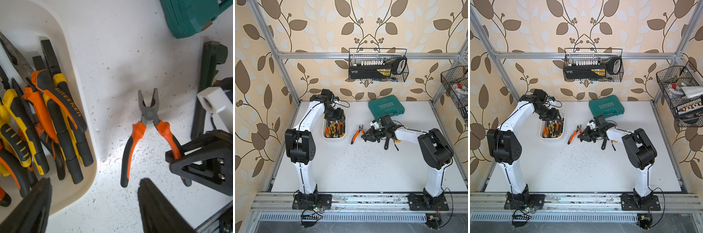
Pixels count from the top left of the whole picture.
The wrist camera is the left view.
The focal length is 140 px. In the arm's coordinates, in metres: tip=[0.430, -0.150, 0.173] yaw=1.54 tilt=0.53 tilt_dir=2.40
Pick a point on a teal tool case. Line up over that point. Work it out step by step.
Teal tool case: at (201, 3)
Spot straight below the gripper: (67, 138)
Error right in the image ≈ 0.231 m
Error up in the image ≈ 0.200 m
Image right, in the arm's axes = (cos(yaw), sin(yaw)) = (cos(1.54), sin(1.54)) = (0.031, 1.000)
Image up, in the arm's axes = (-sin(yaw), cos(yaw)) = (-1.000, 0.031)
Move = error right × image right + error up × image up = 0.231 × (0.031, 1.000) + 0.200 × (-1.000, 0.031) = (-0.193, 0.237) m
New position = tip + move = (0.430, -0.150) + (-0.193, 0.237) = (0.237, 0.087) m
Distance to move = √((-0.193)² + 0.237²) = 0.306 m
Lined up already (within 0.02 m)? 0.306 ≥ 0.02, so no
